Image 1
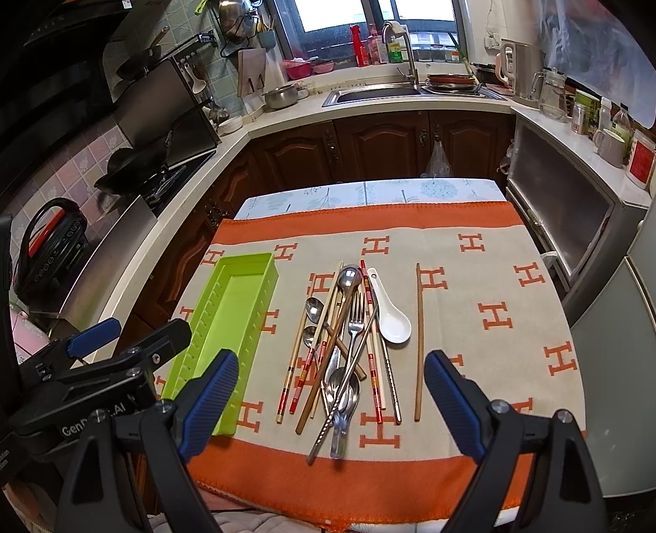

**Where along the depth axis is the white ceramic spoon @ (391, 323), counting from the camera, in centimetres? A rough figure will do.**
33 cm

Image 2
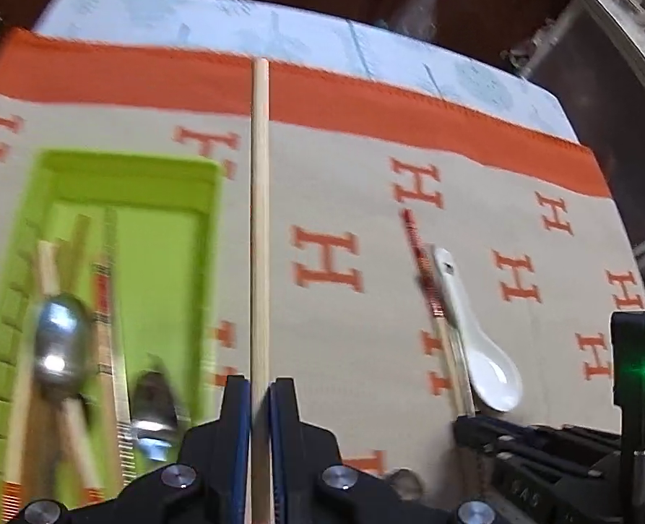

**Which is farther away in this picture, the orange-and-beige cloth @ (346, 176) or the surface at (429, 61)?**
The surface at (429, 61)

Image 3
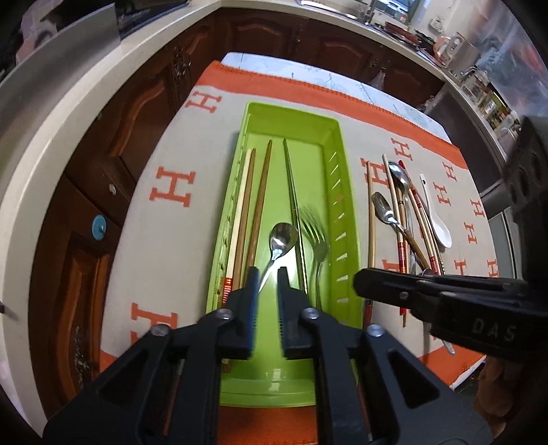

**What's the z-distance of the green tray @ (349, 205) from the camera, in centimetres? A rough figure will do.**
19 cm

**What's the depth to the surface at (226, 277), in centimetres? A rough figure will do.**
18 cm

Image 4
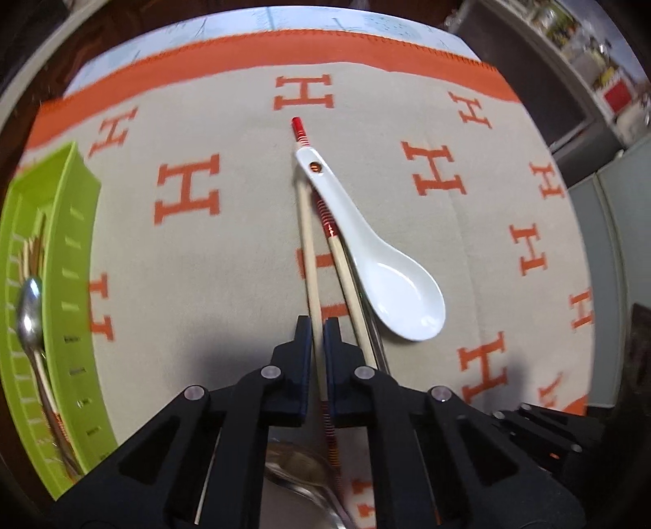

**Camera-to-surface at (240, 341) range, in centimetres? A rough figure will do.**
12 cm

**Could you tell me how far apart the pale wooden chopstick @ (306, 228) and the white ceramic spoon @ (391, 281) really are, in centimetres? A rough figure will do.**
6 cm

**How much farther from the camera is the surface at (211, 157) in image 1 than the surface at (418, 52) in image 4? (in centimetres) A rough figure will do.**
60 cm

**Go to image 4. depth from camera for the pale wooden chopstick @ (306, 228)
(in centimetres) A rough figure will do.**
14 cm

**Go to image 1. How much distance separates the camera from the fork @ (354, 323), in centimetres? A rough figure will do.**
35 cm

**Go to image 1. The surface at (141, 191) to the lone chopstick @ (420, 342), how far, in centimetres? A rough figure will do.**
94 cm

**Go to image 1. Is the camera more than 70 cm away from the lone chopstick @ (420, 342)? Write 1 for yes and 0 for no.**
0

